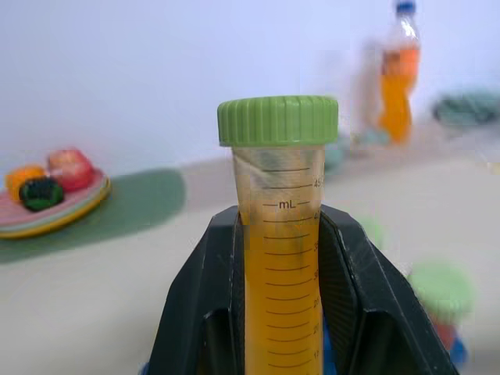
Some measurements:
The longest side of the green cap located at (269, 121) is approximately 0.033 metres.
The real-world width of the green cap located at (269, 121) is close to 0.012 metres.
